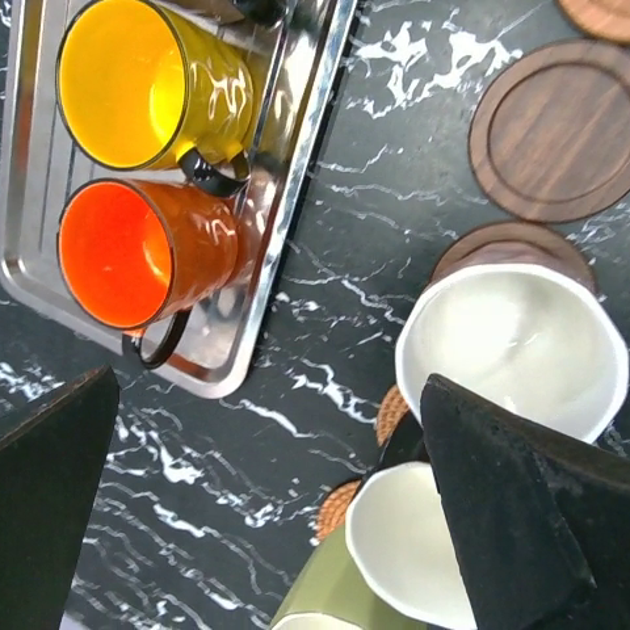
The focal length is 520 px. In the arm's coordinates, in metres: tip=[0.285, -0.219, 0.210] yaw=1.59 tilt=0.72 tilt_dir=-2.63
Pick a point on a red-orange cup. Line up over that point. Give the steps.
Red-orange cup: pixel (146, 248)
Where the gripper would land: (392, 276)
Error right in the image ≈ -0.169 m
Error up in the image ≈ 0.011 m
Image right, in the arm's axes = (cos(yaw), sin(yaw)) = (cos(1.59), sin(1.59)) = (-0.019, 1.000)
Image up, in the arm's axes = (-sin(yaw), cos(yaw)) = (-1.000, -0.019)
Move = error right × image right + error up × image up = -0.169 × (-0.019, 1.000) + 0.011 × (-1.000, -0.019) = (-0.008, -0.169) m
Target = tip + move = (0.285, -0.219) + (-0.008, -0.169) = (0.277, -0.388) m
Length of the move = √((-0.008)² + (-0.169)²) = 0.169 m
Lined up before the move (within 0.02 m)? 0.169 ≥ 0.02, so no
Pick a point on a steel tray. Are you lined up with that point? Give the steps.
Steel tray: pixel (292, 58)
Where the gripper would land: (392, 276)
Error right in the image ≈ -0.067 m
Error up in the image ≈ 0.131 m
Image right, in the arm's axes = (cos(yaw), sin(yaw)) = (cos(1.59), sin(1.59)) = (-0.019, 1.000)
Image up, in the arm's axes = (-sin(yaw), cos(yaw)) = (-1.000, -0.019)
Move = error right × image right + error up × image up = -0.067 × (-0.019, 1.000) + 0.131 × (-1.000, -0.019) = (-0.130, -0.069) m
Target = tip + move = (0.285, -0.219) + (-0.130, -0.069) = (0.155, -0.288) m
Length of the move = √((-0.130)² + (-0.069)²) = 0.147 m
Lined up (within 0.02 m)? 0.147 ≥ 0.02, so no
